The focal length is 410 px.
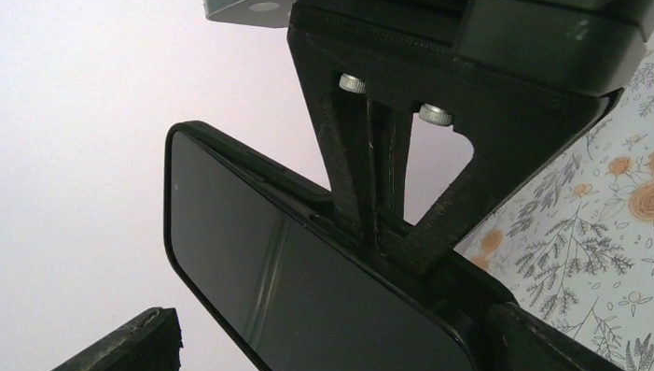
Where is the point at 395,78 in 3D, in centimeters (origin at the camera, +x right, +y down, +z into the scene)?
(1.3, -2.1, 8.0)

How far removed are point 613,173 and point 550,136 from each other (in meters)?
0.382

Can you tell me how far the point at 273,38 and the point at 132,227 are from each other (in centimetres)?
22.8

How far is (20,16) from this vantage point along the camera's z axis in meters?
0.333

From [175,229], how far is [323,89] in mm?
119

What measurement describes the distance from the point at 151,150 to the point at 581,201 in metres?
0.410

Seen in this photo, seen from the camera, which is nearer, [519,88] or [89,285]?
[519,88]

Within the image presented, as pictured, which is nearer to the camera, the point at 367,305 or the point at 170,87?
the point at 367,305

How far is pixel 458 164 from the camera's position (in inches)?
18.49

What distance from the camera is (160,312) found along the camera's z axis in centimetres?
8.8

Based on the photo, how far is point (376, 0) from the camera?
0.249ft

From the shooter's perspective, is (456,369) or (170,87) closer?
(456,369)

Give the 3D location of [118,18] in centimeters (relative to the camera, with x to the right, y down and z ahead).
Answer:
(-18.6, -14.8, 35.2)

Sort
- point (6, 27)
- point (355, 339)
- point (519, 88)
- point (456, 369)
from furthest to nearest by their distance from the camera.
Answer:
point (6, 27)
point (355, 339)
point (456, 369)
point (519, 88)

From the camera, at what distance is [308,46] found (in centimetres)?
9.0

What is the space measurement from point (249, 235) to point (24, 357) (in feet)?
1.275

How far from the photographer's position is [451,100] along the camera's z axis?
7.3 centimetres

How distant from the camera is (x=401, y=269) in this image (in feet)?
0.349

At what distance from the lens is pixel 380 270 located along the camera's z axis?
105 mm

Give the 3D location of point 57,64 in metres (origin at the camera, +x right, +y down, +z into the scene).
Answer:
(-0.237, -0.106, 0.348)

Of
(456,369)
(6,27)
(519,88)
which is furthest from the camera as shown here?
(6,27)

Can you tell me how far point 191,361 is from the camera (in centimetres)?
42.7

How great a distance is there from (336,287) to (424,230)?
33mm
